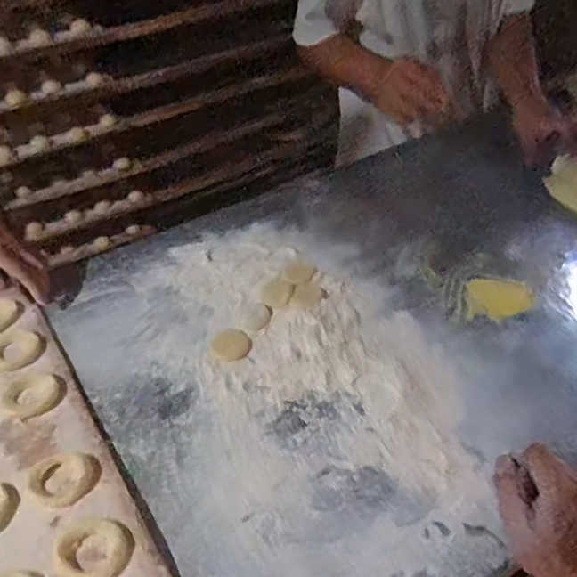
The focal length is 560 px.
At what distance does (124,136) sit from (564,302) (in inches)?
56.71

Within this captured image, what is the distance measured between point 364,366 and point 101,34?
1.304m

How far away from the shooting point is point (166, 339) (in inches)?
27.92

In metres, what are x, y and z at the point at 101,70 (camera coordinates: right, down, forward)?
(-0.540, -0.627, 1.612)

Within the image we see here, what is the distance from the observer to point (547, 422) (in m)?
0.600

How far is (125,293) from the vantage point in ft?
2.547

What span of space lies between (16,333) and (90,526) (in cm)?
30.1

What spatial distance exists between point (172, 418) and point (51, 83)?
131.0cm

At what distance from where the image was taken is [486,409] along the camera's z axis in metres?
0.609

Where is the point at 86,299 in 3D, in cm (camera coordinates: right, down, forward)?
(-27.5, 1.5, 76.4)

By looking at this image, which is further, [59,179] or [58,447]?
[59,179]

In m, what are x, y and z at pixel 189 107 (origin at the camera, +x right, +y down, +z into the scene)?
(-0.295, -0.538, 1.662)

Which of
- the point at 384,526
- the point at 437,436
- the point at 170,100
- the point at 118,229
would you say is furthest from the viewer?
the point at 118,229

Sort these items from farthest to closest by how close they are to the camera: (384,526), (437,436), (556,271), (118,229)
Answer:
(118,229), (556,271), (437,436), (384,526)

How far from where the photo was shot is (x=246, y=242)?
0.839 metres

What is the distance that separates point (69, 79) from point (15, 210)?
0.426 m

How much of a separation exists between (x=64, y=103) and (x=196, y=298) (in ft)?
3.755

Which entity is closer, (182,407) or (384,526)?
(384,526)

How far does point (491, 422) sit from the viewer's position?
1.963ft

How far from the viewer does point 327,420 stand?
607 millimetres

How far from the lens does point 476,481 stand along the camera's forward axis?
53.9cm

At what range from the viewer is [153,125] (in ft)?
5.681

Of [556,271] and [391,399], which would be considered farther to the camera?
[556,271]
